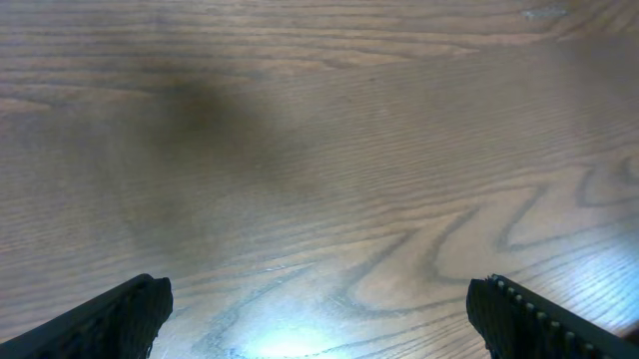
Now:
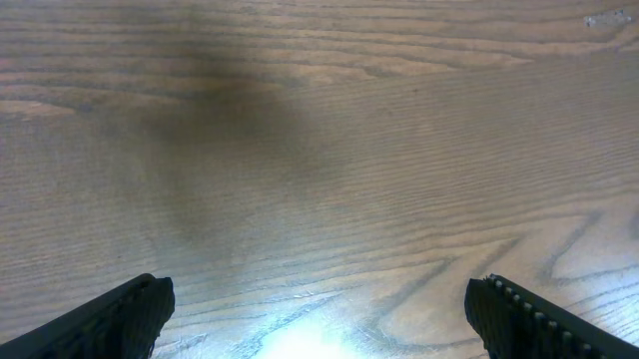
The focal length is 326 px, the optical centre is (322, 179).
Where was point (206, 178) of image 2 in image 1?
[178, 164]
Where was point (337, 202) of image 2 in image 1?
[304, 182]
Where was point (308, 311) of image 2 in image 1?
[280, 283]
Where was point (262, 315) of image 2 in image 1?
[236, 288]
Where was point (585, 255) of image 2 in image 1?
[536, 223]
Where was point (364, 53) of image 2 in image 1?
[323, 47]
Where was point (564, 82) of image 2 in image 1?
[509, 68]
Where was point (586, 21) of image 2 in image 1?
[525, 15]
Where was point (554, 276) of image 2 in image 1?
[509, 243]
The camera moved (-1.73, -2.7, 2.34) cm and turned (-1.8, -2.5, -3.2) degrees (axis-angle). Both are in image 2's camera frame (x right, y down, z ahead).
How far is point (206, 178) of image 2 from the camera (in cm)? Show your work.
In image 1: (178, 164)
Lens distortion: small
Without the rotation = (178, 164) rotated by (1.8, 2.5, 3.2) degrees = (196, 147)
Shift in y = 147 - 178 = -31 px
Pixels from centre = 147 - 179 = -32 px
Depth = (focal length · move down - pixels from centre · move ahead) / shift = (326 · (-2.7) - (-32) · 2.34) / (-31) = (-880.2 - (-74.88)) / (-31) = -805.32 / (-31) = 26.0 cm
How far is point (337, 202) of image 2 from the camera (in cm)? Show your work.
In image 1: (304, 182)
Lens distortion: small
Without the rotation = (304, 182) rotated by (1.8, 2.5, 3.2) degrees = (318, 171)
Shift in y = 171 - 202 = -31 px
Pixels from centre = 171 - 179 = -8 px
Depth = (focal length · move down - pixels from centre · move ahead) / shift = (326 · (-2.7) - (-8) · 2.34) / (-31) = (-880.2 - (-18.72)) / (-31) = -861.48 / (-31) = 27.8 cm
